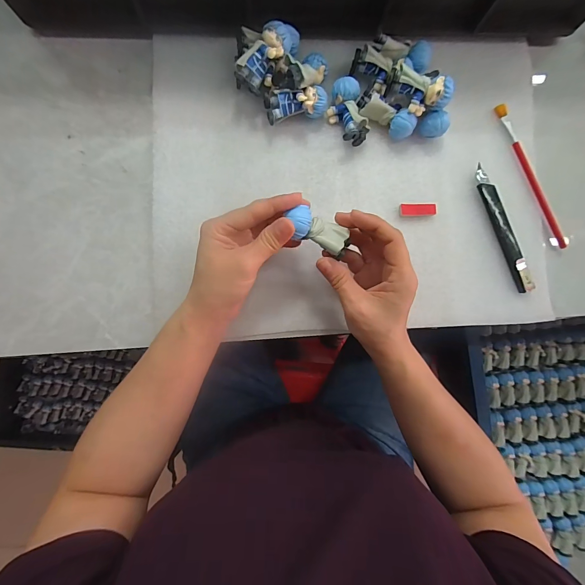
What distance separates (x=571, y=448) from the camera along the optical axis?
594 mm

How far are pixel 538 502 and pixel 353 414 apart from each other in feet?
1.328

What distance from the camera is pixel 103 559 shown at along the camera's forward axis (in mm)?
198

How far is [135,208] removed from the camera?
1.051 feet

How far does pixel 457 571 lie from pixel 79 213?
42.2 cm

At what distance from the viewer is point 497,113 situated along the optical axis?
35.0cm

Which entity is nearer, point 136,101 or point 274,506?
point 274,506

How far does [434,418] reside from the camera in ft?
0.968

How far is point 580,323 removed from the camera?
61.7cm

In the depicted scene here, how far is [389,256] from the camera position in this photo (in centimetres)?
26.2

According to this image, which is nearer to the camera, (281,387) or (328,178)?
(328,178)

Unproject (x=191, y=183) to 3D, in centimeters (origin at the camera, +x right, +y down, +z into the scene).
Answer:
(-10.0, -10.8, 31.8)

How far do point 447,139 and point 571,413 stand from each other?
58.1cm

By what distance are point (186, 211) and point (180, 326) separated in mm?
120

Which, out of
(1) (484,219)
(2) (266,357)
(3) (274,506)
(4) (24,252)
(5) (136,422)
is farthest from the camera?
(2) (266,357)

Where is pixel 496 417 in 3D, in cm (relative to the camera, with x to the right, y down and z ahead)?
(37.1, 22.7, 58.6)

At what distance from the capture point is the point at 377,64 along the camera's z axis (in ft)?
1.050

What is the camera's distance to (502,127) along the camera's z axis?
1.147ft

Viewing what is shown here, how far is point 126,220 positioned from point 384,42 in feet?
1.034

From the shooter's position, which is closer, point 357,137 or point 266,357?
point 357,137

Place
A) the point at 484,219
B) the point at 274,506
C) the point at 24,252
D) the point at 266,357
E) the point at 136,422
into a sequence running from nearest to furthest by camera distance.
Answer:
the point at 274,506 < the point at 136,422 < the point at 24,252 < the point at 484,219 < the point at 266,357

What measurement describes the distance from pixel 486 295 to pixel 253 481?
0.935 ft

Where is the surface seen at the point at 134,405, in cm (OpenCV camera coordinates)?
(-13.3, 9.5, 27.1)
